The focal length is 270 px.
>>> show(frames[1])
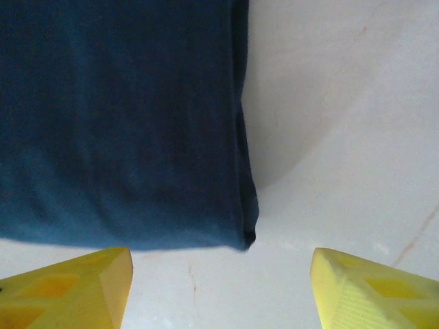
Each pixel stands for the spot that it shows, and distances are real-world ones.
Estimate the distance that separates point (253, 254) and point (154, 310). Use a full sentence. In the real scene, point (253, 254) and point (154, 310) are separated by 9.8 centimetres, point to point.
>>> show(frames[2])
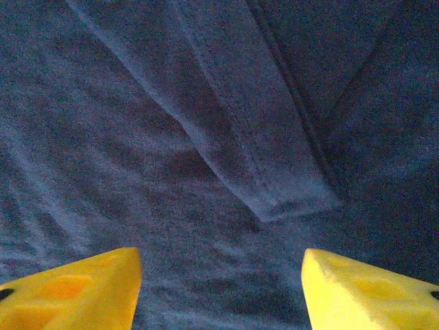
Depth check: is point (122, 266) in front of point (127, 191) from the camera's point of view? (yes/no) Yes
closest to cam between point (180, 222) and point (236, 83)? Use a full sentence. From the camera's viewpoint, the closer of point (180, 222) and point (236, 83) is point (236, 83).
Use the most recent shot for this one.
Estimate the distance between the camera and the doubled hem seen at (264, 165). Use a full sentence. The estimated depth of the doubled hem seen at (264, 165) from the camera is 10.8 centimetres.
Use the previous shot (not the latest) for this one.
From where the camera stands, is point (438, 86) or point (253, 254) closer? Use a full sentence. Out of point (438, 86) and point (253, 254), closest to the camera is point (438, 86).
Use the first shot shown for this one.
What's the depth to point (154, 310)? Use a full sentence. Seen from the camera, point (154, 310) lies at a depth of 21.1 centimetres.
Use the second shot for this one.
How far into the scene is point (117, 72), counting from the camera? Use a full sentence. Point (117, 72) is at a depth of 11.9 centimetres.
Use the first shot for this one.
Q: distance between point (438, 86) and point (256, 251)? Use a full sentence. Between point (438, 86) and point (256, 251), the distance is 13.3 centimetres.
